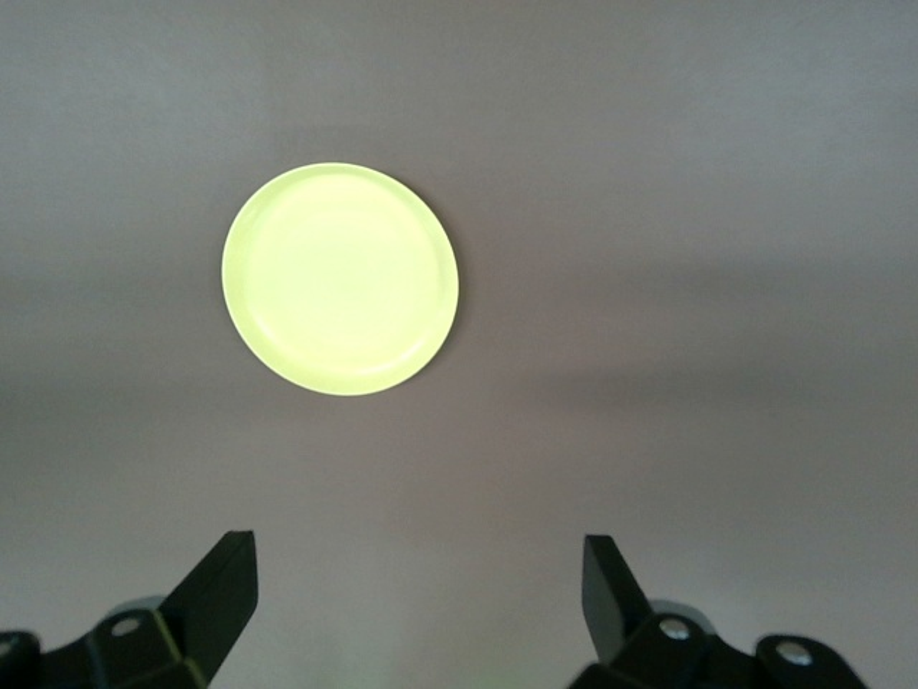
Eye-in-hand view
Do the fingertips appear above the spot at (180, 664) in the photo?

yes

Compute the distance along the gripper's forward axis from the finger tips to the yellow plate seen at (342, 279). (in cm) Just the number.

29.5

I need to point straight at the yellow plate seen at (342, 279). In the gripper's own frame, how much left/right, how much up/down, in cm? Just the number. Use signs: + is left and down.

8.3, -8.1

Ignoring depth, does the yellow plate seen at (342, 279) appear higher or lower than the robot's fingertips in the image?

higher

